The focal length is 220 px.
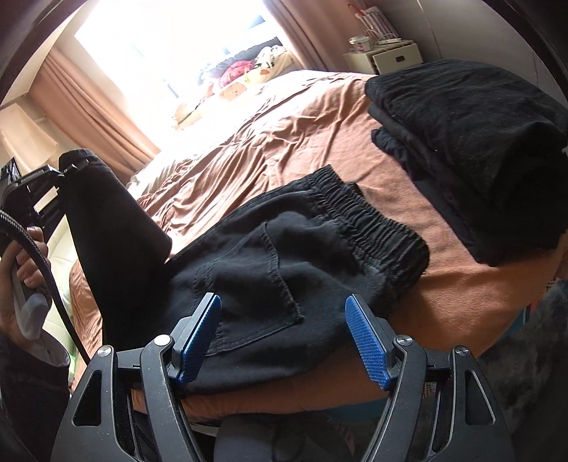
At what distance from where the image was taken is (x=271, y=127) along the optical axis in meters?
0.563

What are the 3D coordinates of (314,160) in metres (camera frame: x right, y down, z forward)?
(0.062, -0.159, 0.398)

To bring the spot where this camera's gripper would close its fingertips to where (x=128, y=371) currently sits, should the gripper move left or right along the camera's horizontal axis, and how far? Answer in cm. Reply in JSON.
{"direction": "left", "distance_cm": 5.8}

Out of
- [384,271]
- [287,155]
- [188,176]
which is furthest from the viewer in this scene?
[188,176]

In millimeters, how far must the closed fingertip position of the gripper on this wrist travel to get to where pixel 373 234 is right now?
110

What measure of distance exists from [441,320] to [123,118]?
1.936m

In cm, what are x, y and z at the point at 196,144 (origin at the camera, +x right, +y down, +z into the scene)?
(-40.5, -48.4, 95.0)

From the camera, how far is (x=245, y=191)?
46.2 cm

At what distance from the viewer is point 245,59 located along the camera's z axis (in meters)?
1.243

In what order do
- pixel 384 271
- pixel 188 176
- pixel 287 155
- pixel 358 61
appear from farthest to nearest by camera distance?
pixel 358 61, pixel 188 176, pixel 287 155, pixel 384 271

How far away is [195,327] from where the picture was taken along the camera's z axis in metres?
0.087

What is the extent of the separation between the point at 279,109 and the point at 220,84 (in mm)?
1130

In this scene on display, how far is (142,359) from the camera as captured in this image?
6.2 cm

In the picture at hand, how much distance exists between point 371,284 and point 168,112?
1888 millimetres

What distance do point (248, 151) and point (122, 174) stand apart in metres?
1.495

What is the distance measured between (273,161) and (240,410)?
461mm

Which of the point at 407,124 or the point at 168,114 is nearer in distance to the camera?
the point at 407,124

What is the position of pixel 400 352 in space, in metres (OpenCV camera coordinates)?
(0.044, 0.039, 0.068)

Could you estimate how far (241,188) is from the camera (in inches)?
19.24

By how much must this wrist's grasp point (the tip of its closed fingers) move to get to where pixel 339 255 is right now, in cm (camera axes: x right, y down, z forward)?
(5.0, -2.8, 6.7)

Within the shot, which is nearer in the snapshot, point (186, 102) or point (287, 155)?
point (287, 155)

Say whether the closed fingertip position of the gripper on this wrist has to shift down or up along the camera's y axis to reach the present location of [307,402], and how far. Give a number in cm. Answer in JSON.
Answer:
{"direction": "down", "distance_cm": 10.4}

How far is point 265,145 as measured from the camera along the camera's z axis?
0.537 meters

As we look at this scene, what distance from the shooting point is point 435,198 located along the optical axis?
0.220 m

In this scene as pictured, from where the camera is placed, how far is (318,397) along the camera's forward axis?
16.5cm

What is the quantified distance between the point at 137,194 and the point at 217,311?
1.208 meters

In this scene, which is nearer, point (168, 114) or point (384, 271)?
point (384, 271)
